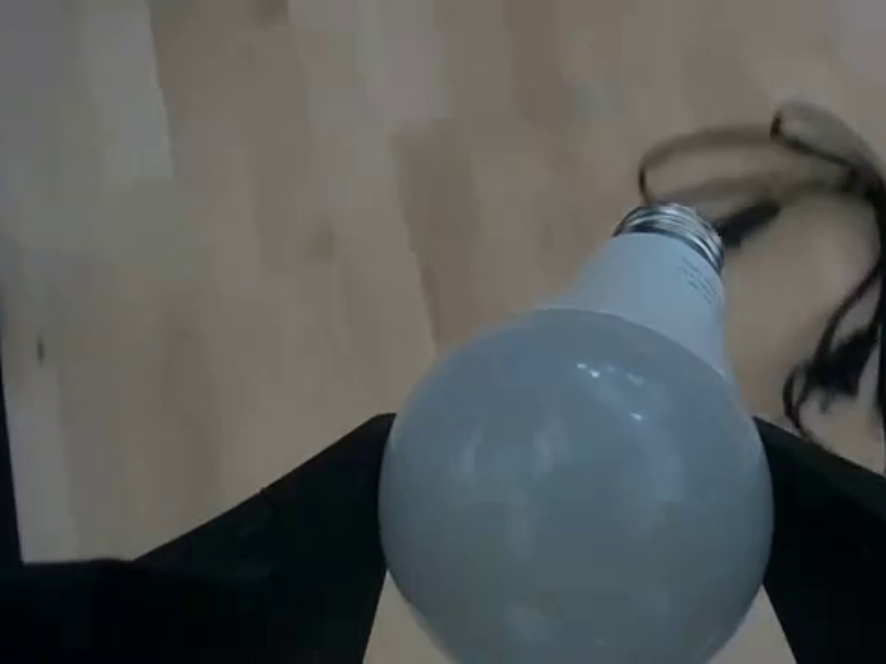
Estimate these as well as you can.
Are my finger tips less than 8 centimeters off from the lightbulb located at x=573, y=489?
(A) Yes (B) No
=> (A)
